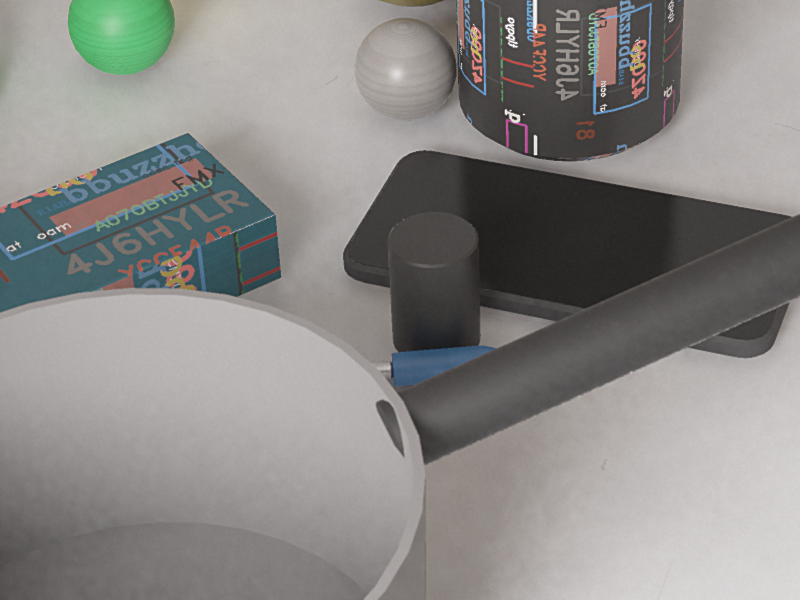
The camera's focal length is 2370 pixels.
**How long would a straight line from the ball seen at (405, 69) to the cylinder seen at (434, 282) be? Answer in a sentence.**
As the crow flies, the ball seen at (405, 69) to the cylinder seen at (434, 282) is 5.4 inches.

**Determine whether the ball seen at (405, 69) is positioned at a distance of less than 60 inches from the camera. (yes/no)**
Yes.

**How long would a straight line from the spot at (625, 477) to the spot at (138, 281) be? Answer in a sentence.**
The 3D distance between the spot at (625, 477) and the spot at (138, 281) comes to 7.1 inches.

